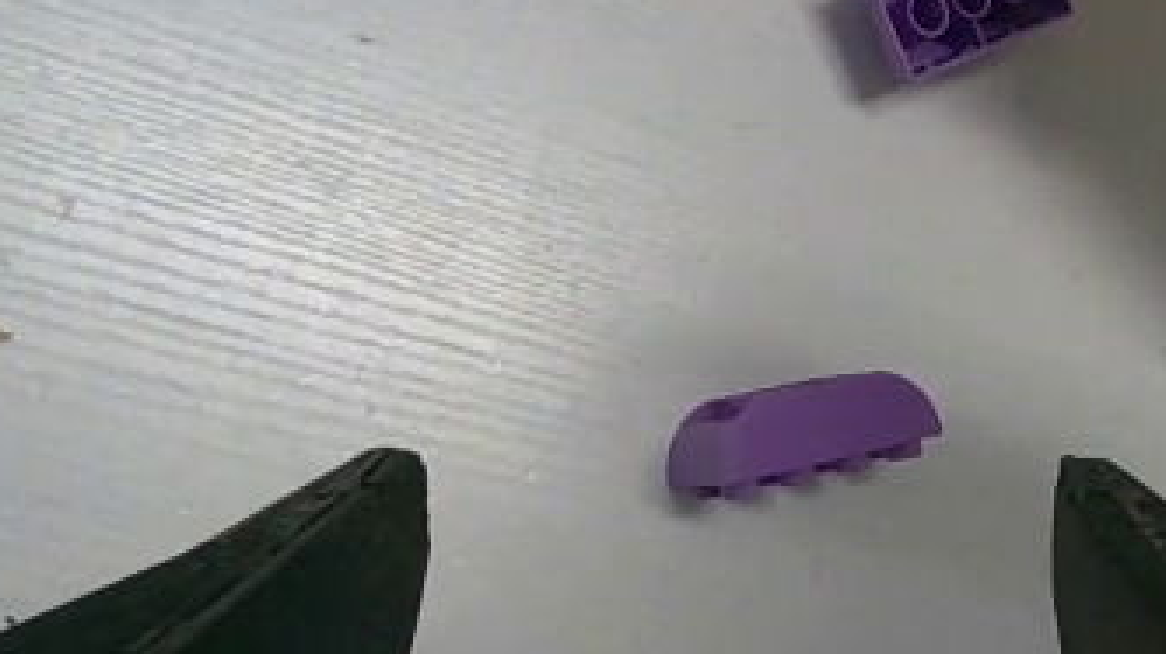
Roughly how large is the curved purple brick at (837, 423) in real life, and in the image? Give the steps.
True size ≈ 6.7 cm
Opposite edges: (668, 460), (932, 403)
Size in pixels = √((932 − 668)² + (460 − 403)²) = 270 px
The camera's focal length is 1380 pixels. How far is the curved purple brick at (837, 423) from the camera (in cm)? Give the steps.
Distance from the camera = focal length × true size ÷ size in pixels = 1380 × 6.7 ÷ 270 = 34.2 cm
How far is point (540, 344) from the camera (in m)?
0.331
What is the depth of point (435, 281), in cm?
32.0
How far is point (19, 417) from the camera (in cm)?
27.6
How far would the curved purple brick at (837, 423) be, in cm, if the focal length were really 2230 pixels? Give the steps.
Distance from the camera = focal length × true size ÷ size in pixels = 2230 × 6.7 ÷ 270 = 55.3 cm
